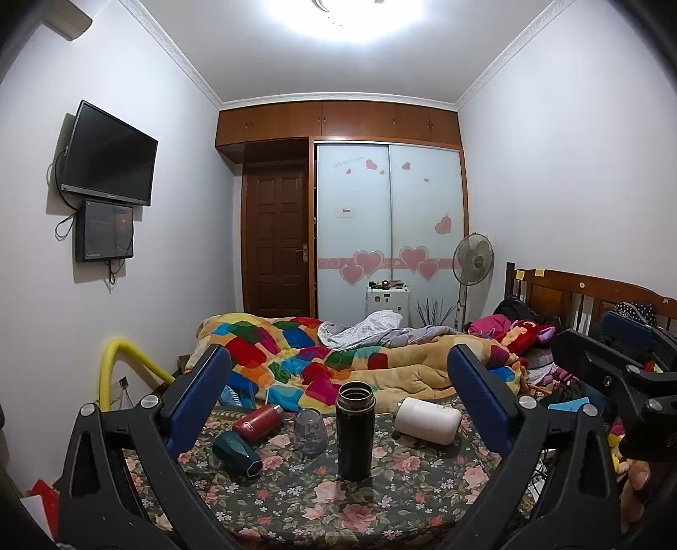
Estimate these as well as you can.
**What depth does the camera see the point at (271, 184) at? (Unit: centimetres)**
294.4 cm

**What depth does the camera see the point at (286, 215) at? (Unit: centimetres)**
296.9 cm

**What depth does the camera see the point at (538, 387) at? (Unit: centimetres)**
80.8 cm

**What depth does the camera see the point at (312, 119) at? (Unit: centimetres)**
225.6 cm

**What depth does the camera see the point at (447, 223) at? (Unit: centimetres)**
239.5 cm

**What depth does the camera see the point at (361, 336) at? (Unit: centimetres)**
124.6 cm

